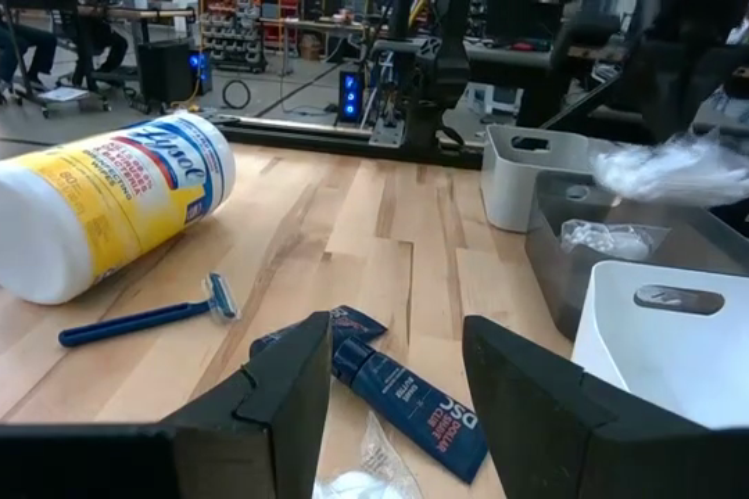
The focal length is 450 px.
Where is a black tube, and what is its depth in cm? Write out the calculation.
Position in the image: (409, 408)
Edges: (391, 424), (425, 381)
Size in pixels = √((425 − 391)² + (424 − 381)²) = 55 px
Physical size ≈ 3.2 cm
Distance = focal length × physical size / size in pixels = 450 × 3.2 / 55 = 26.2 cm
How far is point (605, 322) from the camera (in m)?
0.289
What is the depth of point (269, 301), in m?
0.372
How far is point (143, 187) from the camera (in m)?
0.356
